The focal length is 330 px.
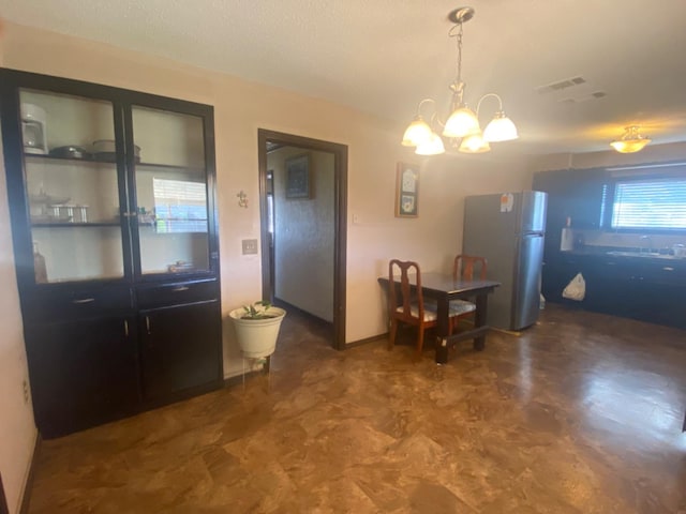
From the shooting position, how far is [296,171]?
4.27m

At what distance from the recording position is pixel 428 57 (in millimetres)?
2150

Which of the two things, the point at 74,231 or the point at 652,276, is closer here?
the point at 74,231

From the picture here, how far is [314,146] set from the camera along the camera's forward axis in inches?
118

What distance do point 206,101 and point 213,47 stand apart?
1.38 ft

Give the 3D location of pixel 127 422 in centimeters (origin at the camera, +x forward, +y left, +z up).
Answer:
(217, 142, -109)

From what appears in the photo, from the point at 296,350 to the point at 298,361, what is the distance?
0.25 meters

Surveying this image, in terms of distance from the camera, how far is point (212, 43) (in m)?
2.04

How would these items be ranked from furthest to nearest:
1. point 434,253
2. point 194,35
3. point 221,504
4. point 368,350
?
point 434,253 > point 368,350 > point 194,35 > point 221,504

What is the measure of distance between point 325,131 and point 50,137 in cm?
197

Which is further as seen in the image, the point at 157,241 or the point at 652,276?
the point at 652,276

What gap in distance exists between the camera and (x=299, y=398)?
98.1 inches

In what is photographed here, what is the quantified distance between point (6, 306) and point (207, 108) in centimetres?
164

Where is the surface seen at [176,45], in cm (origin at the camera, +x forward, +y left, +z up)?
(208, 105, 134)

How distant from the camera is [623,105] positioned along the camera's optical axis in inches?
118

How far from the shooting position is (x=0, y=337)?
1.47 m

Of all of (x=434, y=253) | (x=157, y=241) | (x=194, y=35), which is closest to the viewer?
(x=194, y=35)

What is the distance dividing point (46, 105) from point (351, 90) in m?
2.06

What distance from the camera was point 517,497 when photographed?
1609 mm

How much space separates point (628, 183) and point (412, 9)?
496cm

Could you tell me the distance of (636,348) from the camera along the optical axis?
3.48 m

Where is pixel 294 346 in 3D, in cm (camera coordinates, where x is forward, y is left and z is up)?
(349, 52, -95)

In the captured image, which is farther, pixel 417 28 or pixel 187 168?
pixel 187 168
